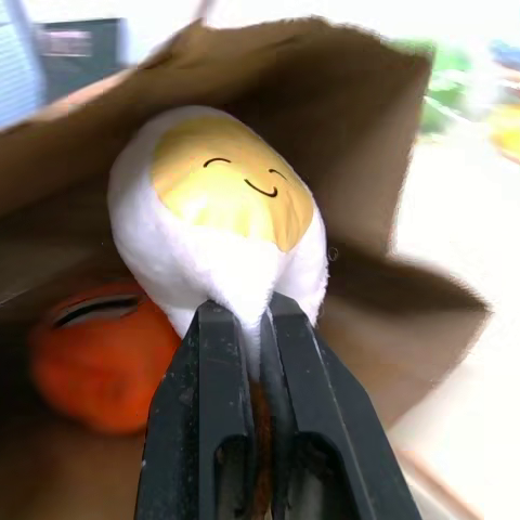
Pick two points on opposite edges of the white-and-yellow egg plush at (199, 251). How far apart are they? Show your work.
Real size ≈ 5.0 cm
Opposite edges: (151, 297), (289, 167)
Size in the image = sqrt((289 - 151)^2 + (297 - 167)^2) = 190 px
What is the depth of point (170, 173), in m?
0.099
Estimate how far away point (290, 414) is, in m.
0.063
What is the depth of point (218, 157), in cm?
10.1
